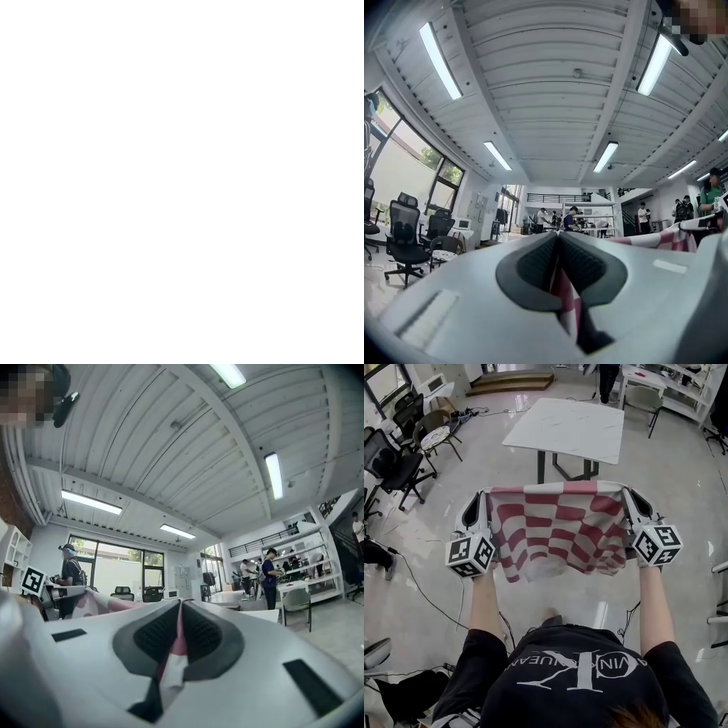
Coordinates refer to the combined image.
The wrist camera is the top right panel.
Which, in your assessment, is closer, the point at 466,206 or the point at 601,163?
the point at 601,163

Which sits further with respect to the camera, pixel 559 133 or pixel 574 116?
pixel 559 133

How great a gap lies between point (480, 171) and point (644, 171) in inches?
242.62

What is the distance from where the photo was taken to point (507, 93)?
4.544 ft

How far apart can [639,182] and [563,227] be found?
13.278 ft

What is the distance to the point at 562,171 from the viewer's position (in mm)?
3666

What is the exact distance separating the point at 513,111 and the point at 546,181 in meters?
3.007

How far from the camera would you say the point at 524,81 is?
121.0cm

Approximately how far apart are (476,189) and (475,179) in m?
0.384

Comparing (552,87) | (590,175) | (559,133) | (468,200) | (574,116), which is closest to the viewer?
(552,87)

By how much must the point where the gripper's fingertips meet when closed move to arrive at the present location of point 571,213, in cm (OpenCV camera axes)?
(65.4, 79.6, 268.2)

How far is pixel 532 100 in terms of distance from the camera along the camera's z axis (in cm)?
149.6

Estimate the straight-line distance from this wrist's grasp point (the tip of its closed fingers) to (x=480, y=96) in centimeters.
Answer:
206.5

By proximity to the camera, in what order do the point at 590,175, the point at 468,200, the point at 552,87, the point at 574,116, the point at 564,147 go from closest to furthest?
1. the point at 552,87
2. the point at 574,116
3. the point at 564,147
4. the point at 468,200
5. the point at 590,175

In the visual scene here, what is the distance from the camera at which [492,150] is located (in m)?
2.228

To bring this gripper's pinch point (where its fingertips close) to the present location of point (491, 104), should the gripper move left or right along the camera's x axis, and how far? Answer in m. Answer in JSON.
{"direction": "left", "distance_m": 0.963}

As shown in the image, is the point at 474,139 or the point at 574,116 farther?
the point at 474,139

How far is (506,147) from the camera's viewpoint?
8.099ft

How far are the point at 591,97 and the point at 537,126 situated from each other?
113.3 centimetres

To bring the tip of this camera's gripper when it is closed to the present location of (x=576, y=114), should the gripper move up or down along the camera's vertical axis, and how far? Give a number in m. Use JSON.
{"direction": "up", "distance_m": 1.249}

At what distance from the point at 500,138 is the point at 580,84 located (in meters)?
1.884

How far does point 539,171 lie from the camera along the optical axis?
380.1cm

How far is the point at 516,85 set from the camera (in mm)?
1264

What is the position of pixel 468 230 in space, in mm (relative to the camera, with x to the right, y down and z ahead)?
(-1979, 1239, 2331)

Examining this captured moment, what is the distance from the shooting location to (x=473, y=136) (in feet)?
7.595

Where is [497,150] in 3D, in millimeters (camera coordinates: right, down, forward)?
(-1090, -689, 2290)

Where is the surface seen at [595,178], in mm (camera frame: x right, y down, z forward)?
(1939, -150, 3938)
